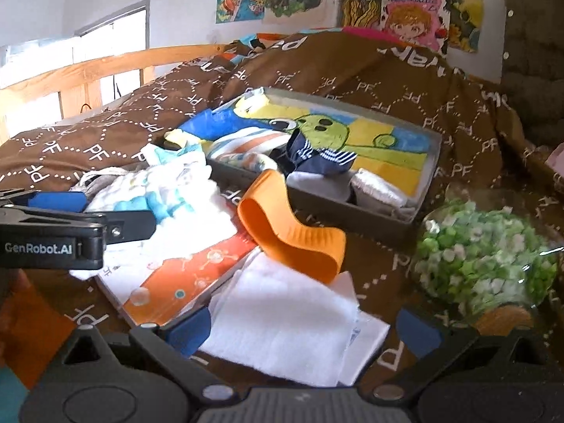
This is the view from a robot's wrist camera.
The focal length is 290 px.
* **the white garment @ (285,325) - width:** 0.087 m
